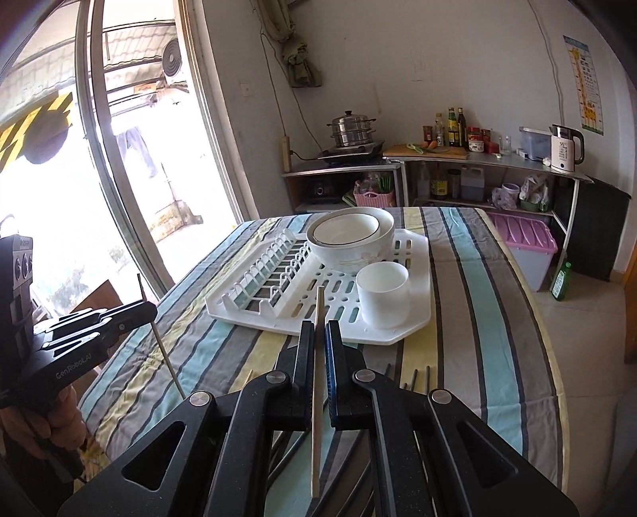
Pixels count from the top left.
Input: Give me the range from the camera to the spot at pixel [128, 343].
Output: 38.2cm
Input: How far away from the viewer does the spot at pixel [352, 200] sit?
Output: 141.8cm
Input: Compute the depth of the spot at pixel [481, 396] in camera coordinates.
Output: 19.3cm
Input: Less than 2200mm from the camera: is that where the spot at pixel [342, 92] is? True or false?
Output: true
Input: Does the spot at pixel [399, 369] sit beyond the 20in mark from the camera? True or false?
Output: false
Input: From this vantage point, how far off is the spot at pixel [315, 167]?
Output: 137.8cm
